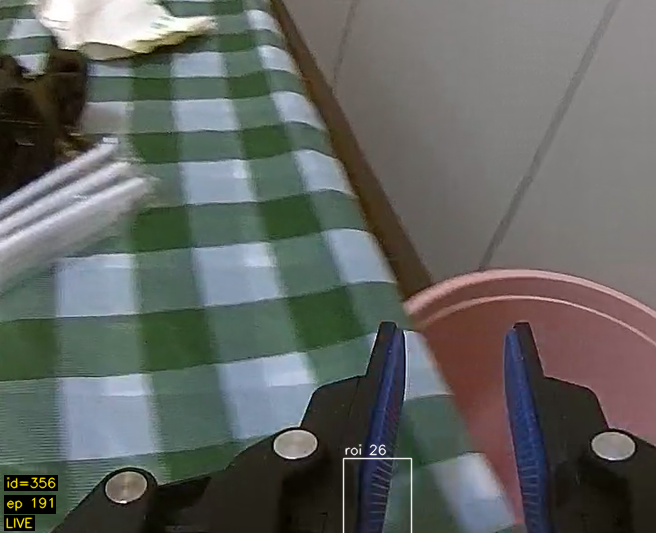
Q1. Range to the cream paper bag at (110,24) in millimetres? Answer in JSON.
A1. {"value_mm": 338}

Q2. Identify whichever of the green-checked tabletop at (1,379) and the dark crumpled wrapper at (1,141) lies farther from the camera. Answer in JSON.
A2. {"value": "dark crumpled wrapper"}

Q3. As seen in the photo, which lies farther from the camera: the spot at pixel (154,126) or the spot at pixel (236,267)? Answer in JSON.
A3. {"value": "spot at pixel (154,126)"}

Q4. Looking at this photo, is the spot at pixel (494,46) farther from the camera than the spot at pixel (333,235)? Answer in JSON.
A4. {"value": true}

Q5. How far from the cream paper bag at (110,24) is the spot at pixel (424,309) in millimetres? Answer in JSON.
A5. {"value_mm": 277}

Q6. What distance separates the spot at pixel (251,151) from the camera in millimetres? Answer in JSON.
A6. {"value_mm": 287}

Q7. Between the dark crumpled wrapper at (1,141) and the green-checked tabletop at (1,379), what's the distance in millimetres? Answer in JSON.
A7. {"value_mm": 100}

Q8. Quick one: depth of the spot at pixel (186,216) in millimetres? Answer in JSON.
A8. {"value_mm": 248}

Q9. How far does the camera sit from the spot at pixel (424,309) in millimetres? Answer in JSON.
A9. {"value_mm": 285}

